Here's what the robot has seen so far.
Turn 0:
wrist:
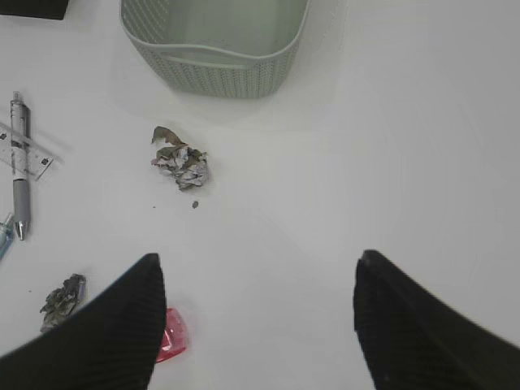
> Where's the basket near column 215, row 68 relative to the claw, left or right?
The basket near column 215, row 68 lies to the gripper's left.
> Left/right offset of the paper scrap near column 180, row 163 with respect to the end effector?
The left/right displacement of the paper scrap near column 180, row 163 relative to the tool tip is 0.066 m to the left.
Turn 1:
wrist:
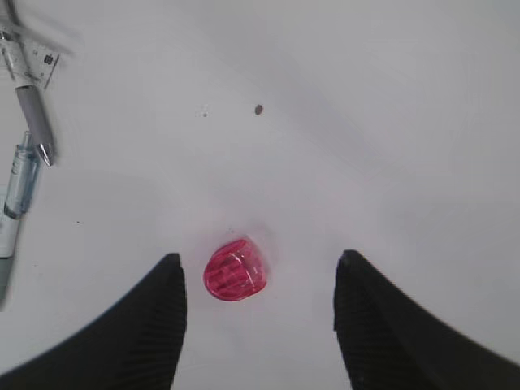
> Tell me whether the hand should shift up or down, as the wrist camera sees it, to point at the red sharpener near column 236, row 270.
To be aimed dead at the red sharpener near column 236, row 270, I should move in my camera view down.
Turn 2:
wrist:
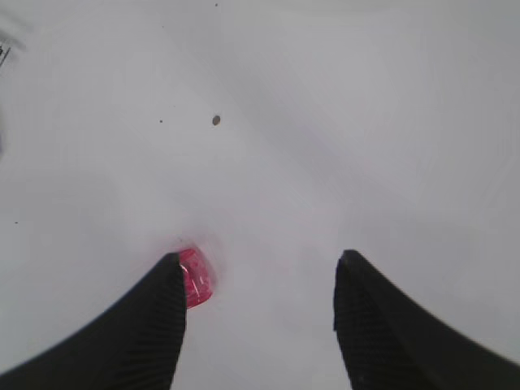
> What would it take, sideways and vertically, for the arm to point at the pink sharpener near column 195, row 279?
Aiming the tool tip at the pink sharpener near column 195, row 279 without moving forward requires 0.041 m to the left and 0.103 m down.
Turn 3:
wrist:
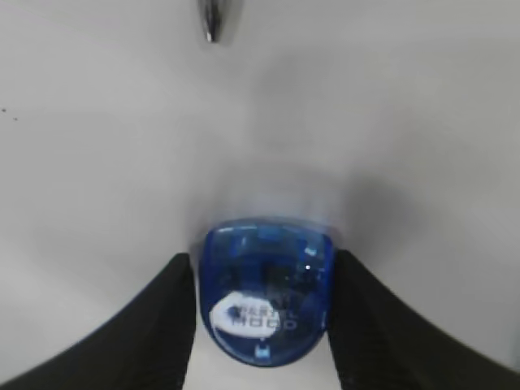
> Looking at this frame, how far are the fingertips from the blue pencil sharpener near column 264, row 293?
The gap from the gripper tips to the blue pencil sharpener near column 264, row 293 is around 0.017 m.
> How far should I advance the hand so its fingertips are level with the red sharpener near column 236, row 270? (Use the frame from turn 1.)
The remaining forward travel before the fingers are even with the red sharpener near column 236, row 270 is 0.126 m.
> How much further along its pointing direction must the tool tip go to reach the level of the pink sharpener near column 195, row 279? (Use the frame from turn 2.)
In the gripper's forward direction, the gap from the tips to the pink sharpener near column 195, row 279 measures 0.123 m.
